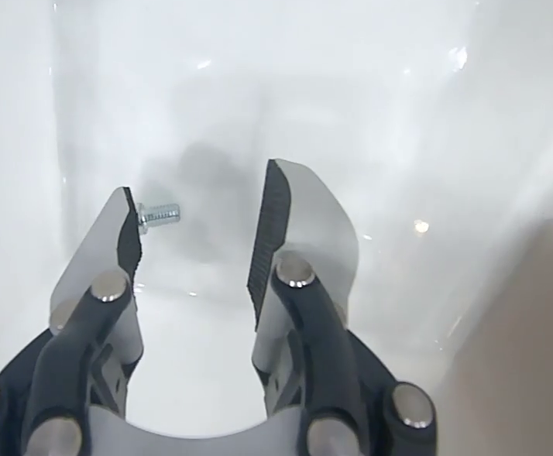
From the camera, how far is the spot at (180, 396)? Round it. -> Approx. 21 centimeters
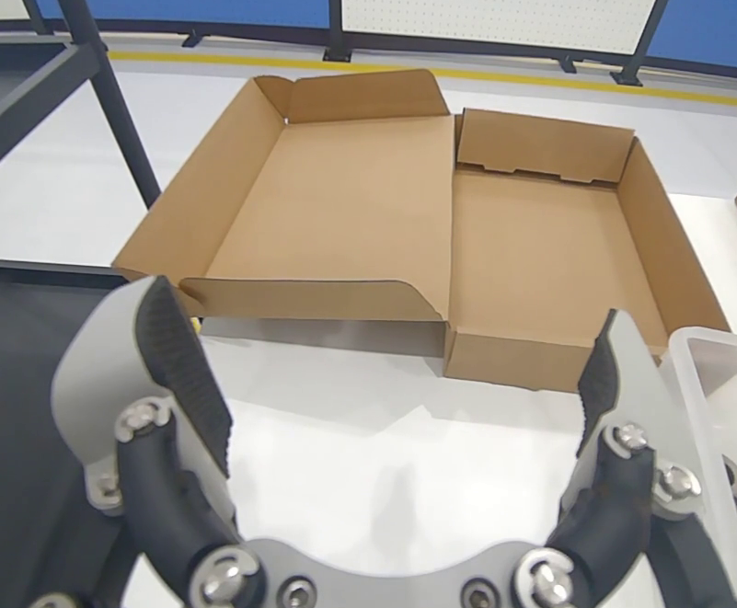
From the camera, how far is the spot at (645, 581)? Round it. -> Approx. 27 centimeters
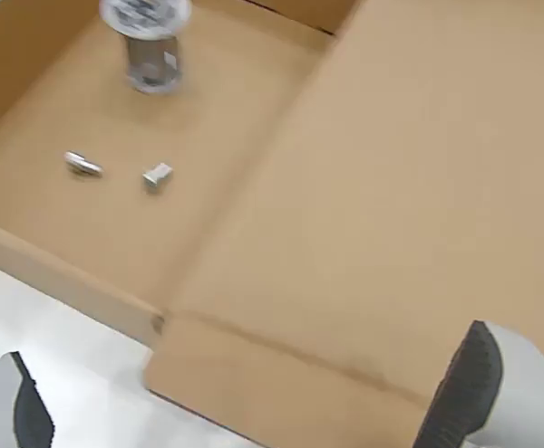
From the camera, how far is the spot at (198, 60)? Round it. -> Approx. 38 centimeters
